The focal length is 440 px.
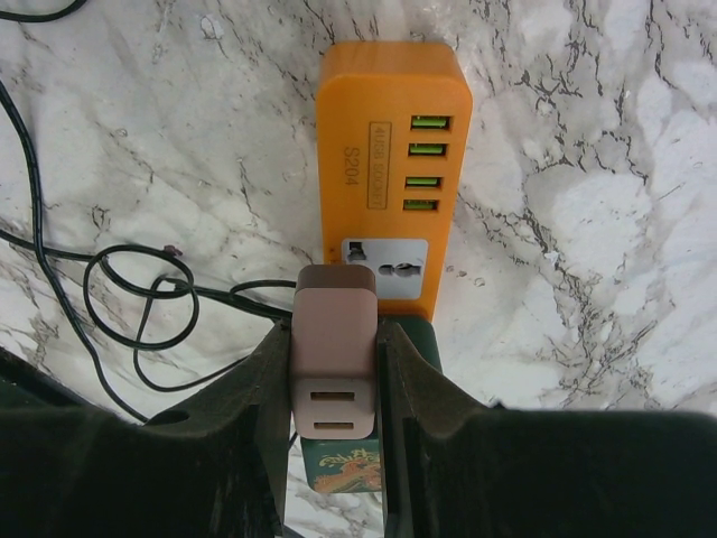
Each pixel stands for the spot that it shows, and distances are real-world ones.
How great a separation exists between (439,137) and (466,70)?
0.117ft

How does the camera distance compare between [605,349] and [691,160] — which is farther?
[605,349]

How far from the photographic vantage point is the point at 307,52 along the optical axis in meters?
0.152

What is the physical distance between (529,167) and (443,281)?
7.3 centimetres

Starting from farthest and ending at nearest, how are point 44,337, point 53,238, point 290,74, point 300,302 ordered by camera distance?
point 44,337 > point 53,238 > point 290,74 > point 300,302

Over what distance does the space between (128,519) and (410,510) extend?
0.141 ft

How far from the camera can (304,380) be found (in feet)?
0.402

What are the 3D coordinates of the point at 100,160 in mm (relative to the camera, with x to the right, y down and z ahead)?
(-107, -46, 179)

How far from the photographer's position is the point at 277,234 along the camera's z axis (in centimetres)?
20.7

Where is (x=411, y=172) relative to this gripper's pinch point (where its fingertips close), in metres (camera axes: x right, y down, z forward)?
(0.023, -0.054, 0.001)

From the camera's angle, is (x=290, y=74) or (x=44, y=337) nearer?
(x=290, y=74)

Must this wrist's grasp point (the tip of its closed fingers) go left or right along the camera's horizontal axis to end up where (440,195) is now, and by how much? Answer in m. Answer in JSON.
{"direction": "right", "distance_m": 0.034}

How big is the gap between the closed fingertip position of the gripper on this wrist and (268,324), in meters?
0.112

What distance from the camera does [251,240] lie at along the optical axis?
20.8cm

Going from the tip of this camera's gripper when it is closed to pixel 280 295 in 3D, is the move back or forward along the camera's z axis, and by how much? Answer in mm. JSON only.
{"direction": "forward", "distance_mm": 84}

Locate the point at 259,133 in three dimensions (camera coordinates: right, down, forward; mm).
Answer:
(-40, -54, 173)

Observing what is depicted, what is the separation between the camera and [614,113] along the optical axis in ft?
0.558

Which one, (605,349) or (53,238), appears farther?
(605,349)

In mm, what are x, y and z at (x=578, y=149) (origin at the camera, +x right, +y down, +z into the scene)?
(90, -51, 180)

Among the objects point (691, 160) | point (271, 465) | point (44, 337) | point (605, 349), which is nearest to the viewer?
point (271, 465)

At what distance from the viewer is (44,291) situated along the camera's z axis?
22.9 centimetres

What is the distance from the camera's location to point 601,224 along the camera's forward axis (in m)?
0.207

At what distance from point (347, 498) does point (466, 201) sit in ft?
1.157

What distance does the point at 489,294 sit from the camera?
0.779ft

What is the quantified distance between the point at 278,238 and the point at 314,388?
3.97 inches

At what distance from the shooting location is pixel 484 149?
0.180 meters

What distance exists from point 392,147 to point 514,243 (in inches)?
3.89
